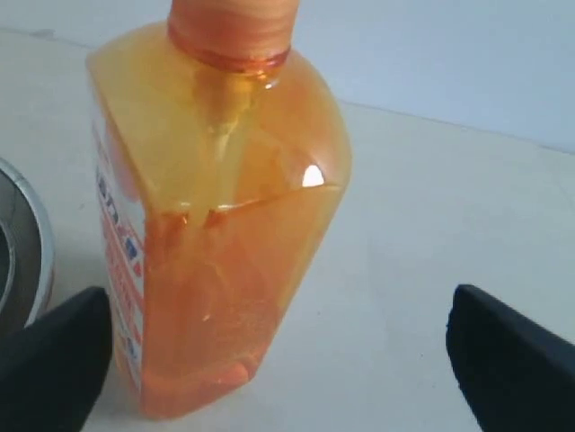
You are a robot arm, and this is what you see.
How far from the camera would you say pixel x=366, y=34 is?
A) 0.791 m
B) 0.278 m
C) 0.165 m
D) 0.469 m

D) 0.469 m

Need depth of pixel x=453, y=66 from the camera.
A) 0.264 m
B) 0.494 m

B) 0.494 m

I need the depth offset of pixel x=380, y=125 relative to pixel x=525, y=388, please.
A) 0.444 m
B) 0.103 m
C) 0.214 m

A) 0.444 m

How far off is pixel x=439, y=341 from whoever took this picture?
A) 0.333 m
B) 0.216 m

A) 0.333 m

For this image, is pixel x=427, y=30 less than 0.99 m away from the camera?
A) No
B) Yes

B) Yes

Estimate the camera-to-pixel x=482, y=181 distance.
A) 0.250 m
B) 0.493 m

B) 0.493 m

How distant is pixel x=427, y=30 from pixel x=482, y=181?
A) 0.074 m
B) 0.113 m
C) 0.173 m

C) 0.173 m

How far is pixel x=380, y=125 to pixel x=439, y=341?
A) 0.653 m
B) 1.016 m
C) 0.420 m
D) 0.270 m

D) 0.270 m

